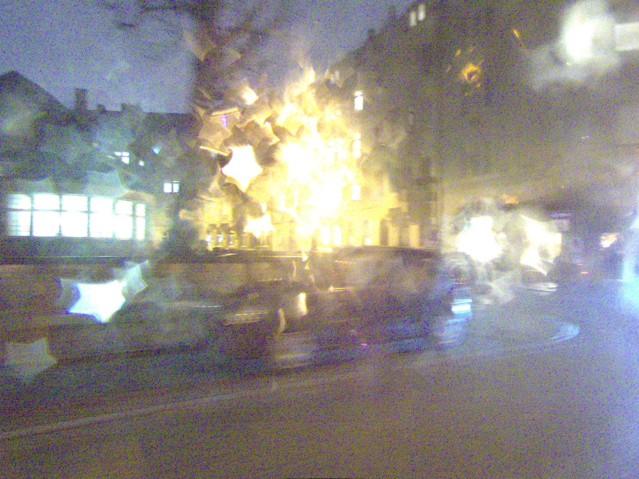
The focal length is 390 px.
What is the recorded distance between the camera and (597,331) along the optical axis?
7.06m

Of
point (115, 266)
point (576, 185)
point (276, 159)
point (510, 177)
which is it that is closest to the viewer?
point (115, 266)

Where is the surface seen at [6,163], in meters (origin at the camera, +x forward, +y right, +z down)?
(24.07, -18.84, -4.41)

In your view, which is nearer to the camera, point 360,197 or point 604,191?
point 604,191

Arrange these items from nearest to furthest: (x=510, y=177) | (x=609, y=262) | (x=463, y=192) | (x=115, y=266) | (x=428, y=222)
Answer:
(x=115, y=266)
(x=428, y=222)
(x=609, y=262)
(x=510, y=177)
(x=463, y=192)

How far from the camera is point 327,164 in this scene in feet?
117

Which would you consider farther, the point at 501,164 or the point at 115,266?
the point at 501,164

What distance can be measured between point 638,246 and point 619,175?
3280 millimetres

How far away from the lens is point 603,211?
15.7 metres

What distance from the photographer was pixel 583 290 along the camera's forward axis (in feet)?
48.0

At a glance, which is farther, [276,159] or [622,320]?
[276,159]

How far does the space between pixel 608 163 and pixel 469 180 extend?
294 inches

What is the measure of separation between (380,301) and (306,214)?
35.1 metres

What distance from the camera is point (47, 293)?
646 centimetres

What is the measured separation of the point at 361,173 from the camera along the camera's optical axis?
32.0 metres

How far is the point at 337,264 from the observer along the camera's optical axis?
4.93 metres

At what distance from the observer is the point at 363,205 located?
31.8m

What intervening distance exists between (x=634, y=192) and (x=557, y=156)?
3.18m

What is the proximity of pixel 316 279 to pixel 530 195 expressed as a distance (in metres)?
17.9

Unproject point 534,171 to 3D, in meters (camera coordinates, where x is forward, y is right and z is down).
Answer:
(18.94, 10.46, -3.18)

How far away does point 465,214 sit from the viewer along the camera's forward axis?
69.4 ft

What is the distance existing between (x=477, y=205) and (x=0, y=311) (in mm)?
20637

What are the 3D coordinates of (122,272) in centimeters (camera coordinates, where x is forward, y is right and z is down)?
(724, -361, 57)
